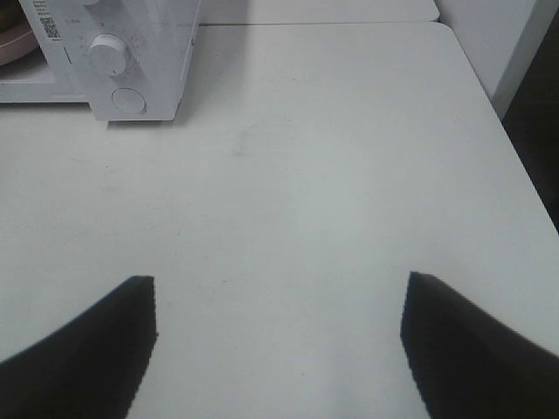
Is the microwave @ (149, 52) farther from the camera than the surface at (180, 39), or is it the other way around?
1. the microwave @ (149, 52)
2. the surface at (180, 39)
2
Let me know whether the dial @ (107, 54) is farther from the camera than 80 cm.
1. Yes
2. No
2
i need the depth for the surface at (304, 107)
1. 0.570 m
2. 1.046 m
1
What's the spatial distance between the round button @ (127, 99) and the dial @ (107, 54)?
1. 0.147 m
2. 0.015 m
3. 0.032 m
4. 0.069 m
4
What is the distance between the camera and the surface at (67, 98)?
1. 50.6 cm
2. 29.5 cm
1
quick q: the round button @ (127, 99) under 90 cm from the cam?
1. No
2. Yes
2
